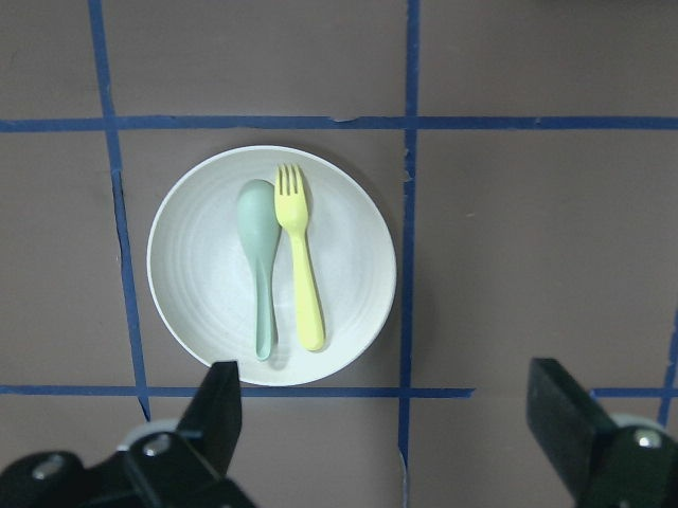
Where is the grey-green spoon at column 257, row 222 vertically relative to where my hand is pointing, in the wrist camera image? 1.4 cm up
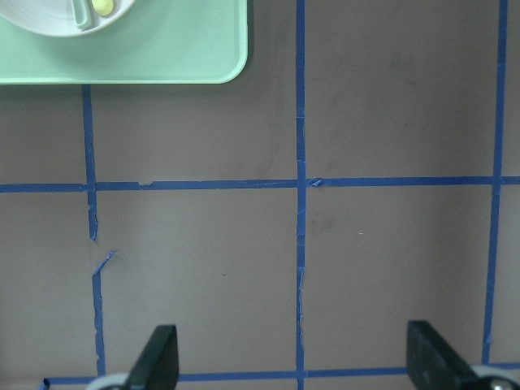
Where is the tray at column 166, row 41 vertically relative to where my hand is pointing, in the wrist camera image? 20.1 cm up
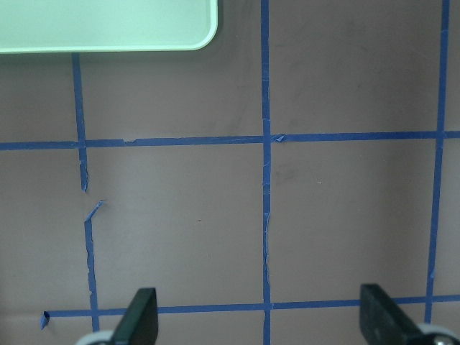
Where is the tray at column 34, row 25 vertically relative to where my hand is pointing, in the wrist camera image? 21.4 cm up
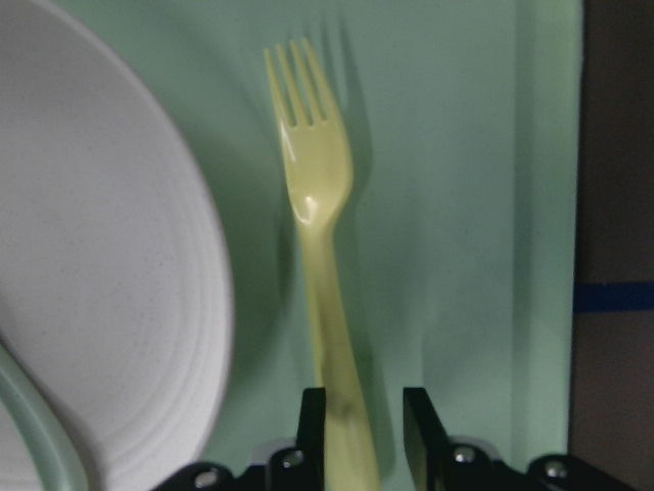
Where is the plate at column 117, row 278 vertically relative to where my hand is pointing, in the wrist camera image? 4.4 cm up
